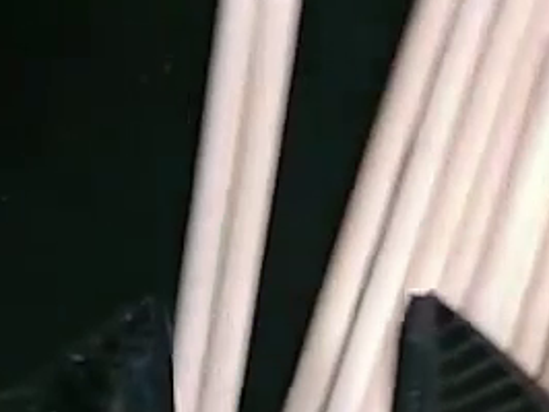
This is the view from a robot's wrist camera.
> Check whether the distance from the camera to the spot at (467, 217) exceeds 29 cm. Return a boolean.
False
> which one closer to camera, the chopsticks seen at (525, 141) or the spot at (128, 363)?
The spot at (128, 363).
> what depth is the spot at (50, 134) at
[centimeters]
Roughly 14.3 cm.
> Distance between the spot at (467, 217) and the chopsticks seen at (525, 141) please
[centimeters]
Roughly 1.5 cm.
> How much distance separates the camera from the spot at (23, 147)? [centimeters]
Roughly 14.3 cm.
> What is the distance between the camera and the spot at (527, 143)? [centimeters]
Roughly 14.7 cm.
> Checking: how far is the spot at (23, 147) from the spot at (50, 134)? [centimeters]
Roughly 0.5 cm.
